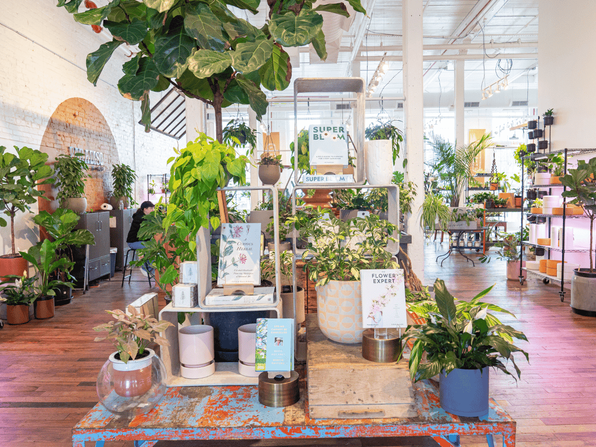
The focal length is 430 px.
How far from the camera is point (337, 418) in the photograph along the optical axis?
146 cm

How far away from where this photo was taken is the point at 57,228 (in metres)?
5.51

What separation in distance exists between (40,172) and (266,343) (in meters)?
4.69

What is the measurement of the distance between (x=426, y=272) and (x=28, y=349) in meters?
5.70

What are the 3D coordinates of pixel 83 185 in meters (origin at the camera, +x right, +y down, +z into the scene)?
(-3.14, -0.55, 6.34)

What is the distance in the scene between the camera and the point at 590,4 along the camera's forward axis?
5.10 meters

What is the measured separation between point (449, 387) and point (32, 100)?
252 inches

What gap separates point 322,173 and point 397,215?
0.47 metres

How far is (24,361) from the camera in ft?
11.8

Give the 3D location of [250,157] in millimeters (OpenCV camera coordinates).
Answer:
(-870, -1207, 7887)

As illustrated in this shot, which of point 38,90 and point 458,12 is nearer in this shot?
point 38,90

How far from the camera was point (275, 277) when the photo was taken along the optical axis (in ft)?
6.98

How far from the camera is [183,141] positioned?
12.7 meters

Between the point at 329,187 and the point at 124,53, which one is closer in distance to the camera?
the point at 329,187

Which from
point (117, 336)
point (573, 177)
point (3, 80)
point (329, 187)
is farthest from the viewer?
point (3, 80)

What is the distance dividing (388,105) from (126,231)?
35.9ft

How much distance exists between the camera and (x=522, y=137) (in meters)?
15.2

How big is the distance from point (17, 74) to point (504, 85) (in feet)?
29.3

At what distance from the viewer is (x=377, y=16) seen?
8.70 meters

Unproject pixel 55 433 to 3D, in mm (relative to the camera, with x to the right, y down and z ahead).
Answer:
(-1377, 1193, 2466)

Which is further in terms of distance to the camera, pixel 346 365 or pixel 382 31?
pixel 382 31

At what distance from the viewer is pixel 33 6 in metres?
5.80

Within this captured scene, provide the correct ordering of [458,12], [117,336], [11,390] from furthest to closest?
[458,12] > [11,390] > [117,336]
